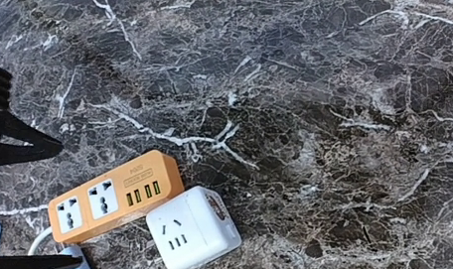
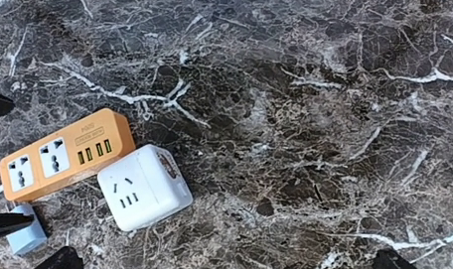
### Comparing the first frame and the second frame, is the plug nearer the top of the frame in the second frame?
yes

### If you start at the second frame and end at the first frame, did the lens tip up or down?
up

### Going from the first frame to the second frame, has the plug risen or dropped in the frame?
risen

